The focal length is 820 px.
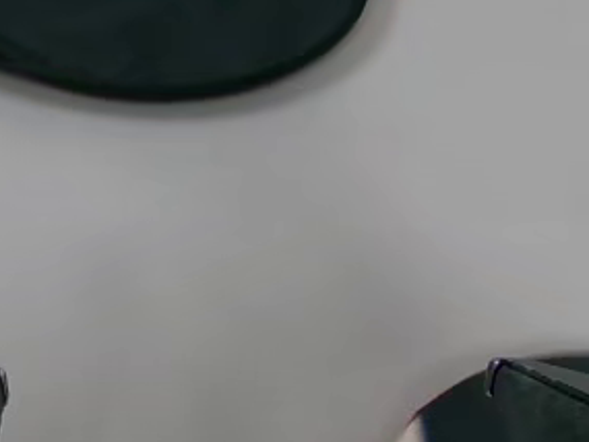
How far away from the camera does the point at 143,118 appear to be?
0.942ft

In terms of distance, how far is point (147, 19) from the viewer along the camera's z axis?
299 millimetres

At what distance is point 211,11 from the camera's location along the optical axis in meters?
0.305

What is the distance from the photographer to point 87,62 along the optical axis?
28.3 cm

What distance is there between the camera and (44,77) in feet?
0.919

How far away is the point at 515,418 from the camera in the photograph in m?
0.105

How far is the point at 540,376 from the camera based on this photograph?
0.100 m
